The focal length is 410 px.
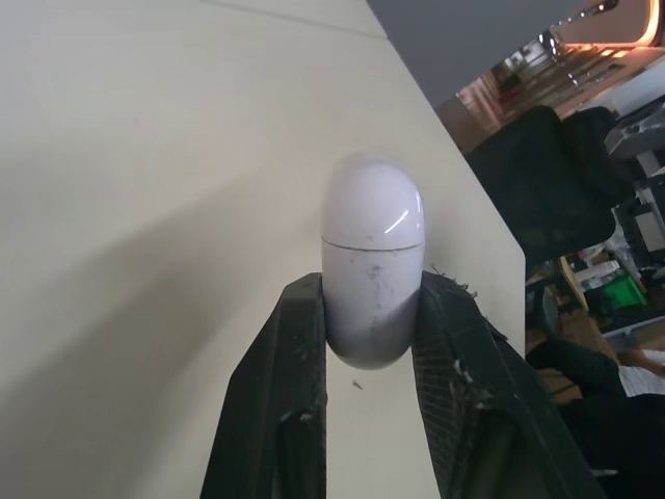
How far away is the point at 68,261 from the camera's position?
0.403 ft

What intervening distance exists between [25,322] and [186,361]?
0.155 ft

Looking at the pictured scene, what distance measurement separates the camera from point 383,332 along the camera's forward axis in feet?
0.259

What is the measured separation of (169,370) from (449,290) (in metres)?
0.097

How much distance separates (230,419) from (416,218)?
0.155 feet

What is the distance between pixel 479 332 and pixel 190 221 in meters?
0.129

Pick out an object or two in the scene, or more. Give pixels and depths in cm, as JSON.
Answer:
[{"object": "white oval earbud case", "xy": [372, 260], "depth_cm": 7.5}]

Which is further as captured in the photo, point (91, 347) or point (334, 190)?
point (91, 347)

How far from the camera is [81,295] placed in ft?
0.399

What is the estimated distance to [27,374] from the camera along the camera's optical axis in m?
0.104

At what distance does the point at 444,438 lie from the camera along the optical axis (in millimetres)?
68

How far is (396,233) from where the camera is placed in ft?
0.246

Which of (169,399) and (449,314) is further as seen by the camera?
(169,399)

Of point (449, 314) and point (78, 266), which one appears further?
point (78, 266)

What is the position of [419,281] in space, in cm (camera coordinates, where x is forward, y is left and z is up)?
(8.1, -1.7, -0.6)

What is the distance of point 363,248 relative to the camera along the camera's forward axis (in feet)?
0.244

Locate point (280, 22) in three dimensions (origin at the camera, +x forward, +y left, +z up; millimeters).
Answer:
(332, 44, 187)

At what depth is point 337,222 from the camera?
0.251 feet
